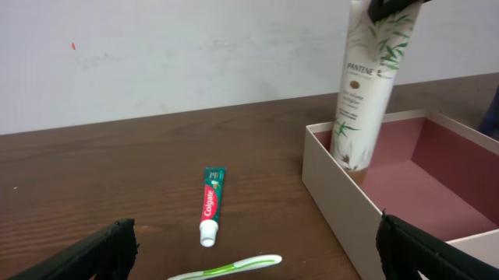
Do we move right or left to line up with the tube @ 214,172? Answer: left
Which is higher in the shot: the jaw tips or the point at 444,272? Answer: The jaw tips
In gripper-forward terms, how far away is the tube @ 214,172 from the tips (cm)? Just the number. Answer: 25.5
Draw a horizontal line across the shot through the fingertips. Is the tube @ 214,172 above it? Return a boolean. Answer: True
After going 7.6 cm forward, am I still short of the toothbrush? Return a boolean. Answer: True
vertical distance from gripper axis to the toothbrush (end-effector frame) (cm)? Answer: 15.4 down
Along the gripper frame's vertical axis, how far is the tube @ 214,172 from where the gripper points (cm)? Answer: 14.1 down
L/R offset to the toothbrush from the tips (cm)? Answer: 0.8 to the right
